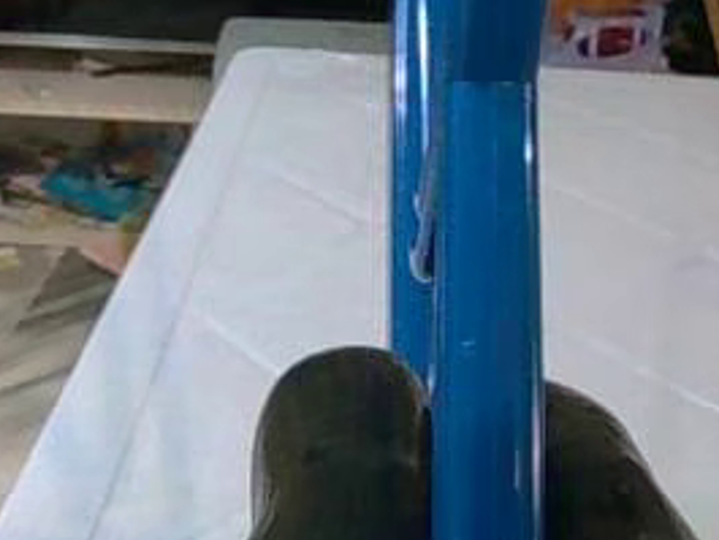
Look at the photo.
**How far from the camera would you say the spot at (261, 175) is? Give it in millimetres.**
The camera is 550 mm from the spot at (261, 175).

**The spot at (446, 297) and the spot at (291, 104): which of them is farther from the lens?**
It's the spot at (291, 104).

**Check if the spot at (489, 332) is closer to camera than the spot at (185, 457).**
Yes

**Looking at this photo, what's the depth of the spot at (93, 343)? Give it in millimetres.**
The depth is 392 mm.

